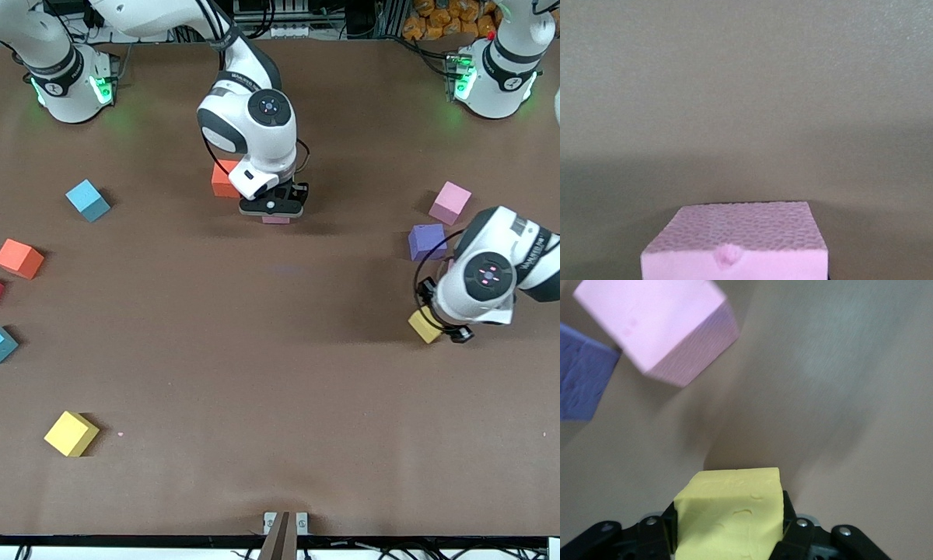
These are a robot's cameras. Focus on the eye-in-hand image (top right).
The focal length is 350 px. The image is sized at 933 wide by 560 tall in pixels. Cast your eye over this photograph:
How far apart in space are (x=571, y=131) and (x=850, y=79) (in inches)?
5.47

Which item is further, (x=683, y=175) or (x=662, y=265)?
(x=683, y=175)

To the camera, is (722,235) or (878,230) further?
(878,230)

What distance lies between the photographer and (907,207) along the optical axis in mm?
171

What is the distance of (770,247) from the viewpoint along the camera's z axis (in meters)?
0.111

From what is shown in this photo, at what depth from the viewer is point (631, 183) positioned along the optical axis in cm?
17.8

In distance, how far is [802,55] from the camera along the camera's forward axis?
164 millimetres

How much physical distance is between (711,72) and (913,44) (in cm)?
9.7

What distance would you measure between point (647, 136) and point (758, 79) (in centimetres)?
6.1

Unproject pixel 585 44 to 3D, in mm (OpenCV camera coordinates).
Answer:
(-77, -45, 169)

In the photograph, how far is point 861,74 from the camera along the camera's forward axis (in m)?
0.164

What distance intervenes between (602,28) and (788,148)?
105 mm

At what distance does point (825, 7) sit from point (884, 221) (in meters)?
0.109

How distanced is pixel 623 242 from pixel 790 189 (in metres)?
0.090

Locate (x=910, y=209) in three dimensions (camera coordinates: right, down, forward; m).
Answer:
(0.083, 0.035, 0.171)

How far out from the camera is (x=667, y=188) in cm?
17.7

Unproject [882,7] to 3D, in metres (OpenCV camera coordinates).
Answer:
(0.064, -0.062, 0.159)

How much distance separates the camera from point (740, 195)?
175mm

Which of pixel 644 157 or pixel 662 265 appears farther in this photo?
pixel 644 157

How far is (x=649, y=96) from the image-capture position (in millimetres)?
171

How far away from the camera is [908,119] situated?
165mm
